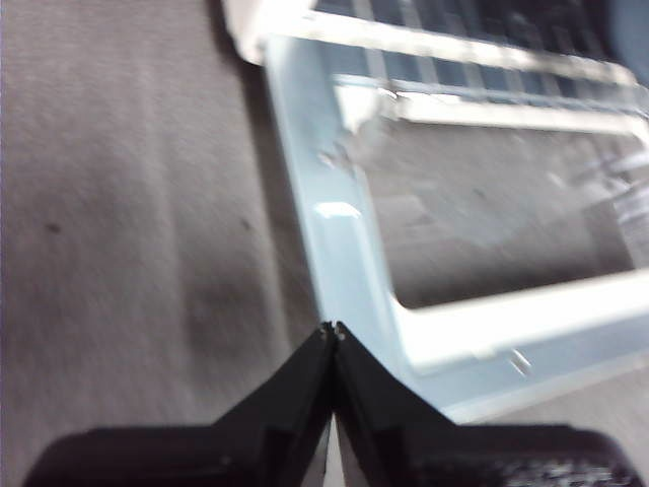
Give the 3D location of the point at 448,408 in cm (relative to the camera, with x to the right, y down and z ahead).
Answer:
(4.4, 6.2, 17.5)

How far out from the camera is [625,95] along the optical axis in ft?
1.061

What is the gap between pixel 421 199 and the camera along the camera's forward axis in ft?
0.884

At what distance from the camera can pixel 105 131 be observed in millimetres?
206

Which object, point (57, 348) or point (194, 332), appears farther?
point (194, 332)

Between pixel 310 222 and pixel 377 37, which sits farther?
pixel 377 37

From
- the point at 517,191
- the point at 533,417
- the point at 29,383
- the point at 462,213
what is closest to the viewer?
the point at 29,383

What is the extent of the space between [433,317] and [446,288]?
68mm

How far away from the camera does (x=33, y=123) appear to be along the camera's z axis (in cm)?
19.5

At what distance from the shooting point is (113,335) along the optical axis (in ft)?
0.593

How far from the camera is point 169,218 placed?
0.673 ft

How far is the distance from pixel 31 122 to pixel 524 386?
23.6 cm

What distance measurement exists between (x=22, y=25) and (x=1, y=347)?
144 millimetres

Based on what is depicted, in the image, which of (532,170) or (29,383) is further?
(532,170)

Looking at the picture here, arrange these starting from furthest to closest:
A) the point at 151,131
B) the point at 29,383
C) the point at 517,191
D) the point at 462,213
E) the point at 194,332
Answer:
1. the point at 517,191
2. the point at 462,213
3. the point at 151,131
4. the point at 194,332
5. the point at 29,383

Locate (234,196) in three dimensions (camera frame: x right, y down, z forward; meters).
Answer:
(-0.047, -0.023, 0.222)

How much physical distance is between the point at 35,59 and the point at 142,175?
2.72 inches

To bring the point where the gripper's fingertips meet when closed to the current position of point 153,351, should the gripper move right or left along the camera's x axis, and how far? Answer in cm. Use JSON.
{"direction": "left", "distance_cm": 7.2}

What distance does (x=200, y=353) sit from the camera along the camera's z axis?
0.628 ft

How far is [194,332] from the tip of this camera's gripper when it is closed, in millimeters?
92

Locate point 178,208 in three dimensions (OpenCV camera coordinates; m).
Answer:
(-0.069, -0.016, 0.208)

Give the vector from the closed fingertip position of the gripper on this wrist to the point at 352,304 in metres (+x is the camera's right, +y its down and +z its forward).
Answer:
(0.007, -0.007, 0.048)

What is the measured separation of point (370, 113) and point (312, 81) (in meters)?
0.029

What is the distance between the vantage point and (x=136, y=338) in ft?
0.603

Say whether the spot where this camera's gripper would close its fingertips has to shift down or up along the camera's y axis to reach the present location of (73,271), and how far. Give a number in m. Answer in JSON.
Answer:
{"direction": "up", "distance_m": 0.019}

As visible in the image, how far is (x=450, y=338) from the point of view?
7.50 inches
